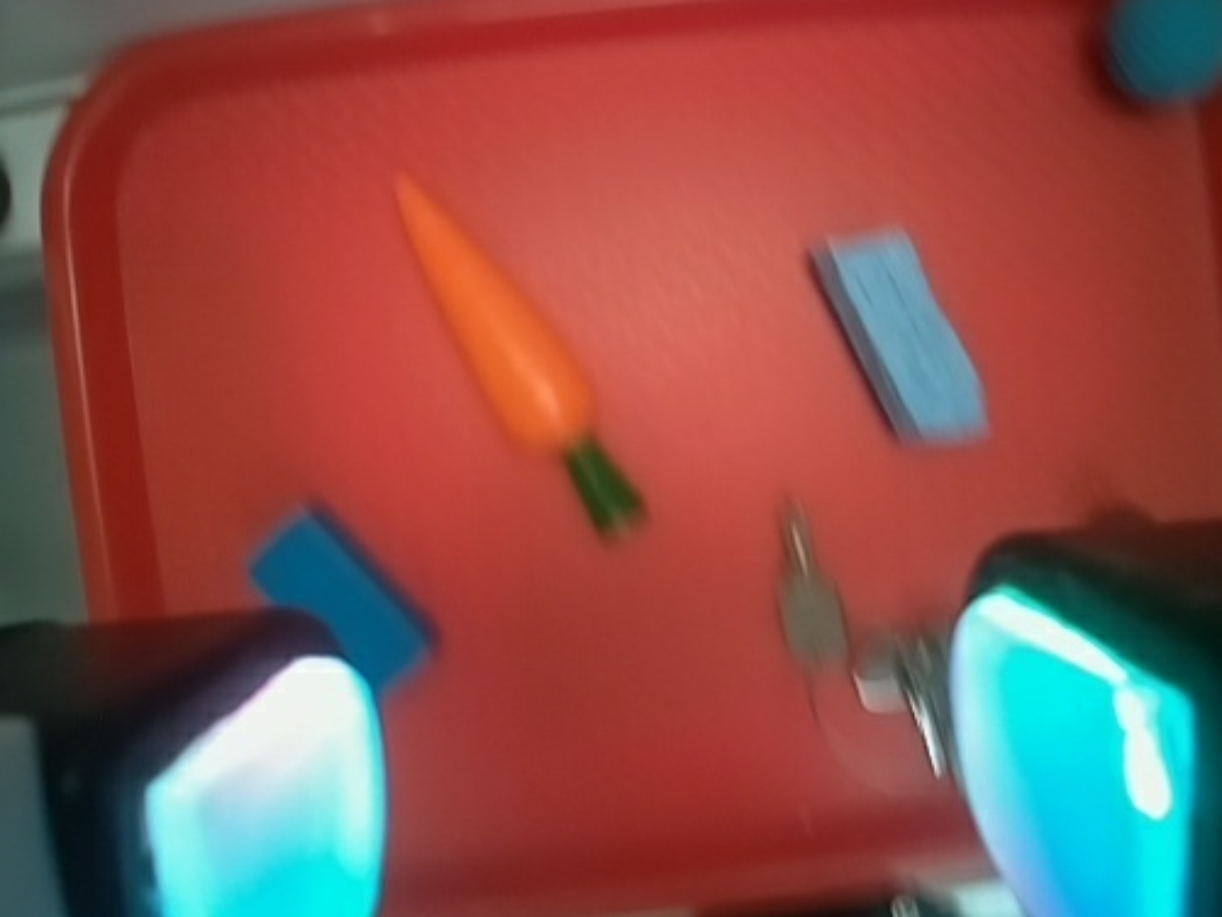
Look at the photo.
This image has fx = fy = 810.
(1) What is the longest dimension of the carrot at 501,340? Answer in centimetres. Tell me briefly.
Solution: My estimate is 12.9 cm.
(2) Give me the range from the camera to the carrot at 501,340. Answer in centimetres. Tell me briefly.
Solution: I'd estimate 24.5 cm.
(3) I'm curious how wide the carrot at 501,340 is. Answer in centimetres. Tell me briefly.
Solution: Best guess: 2.8 cm.
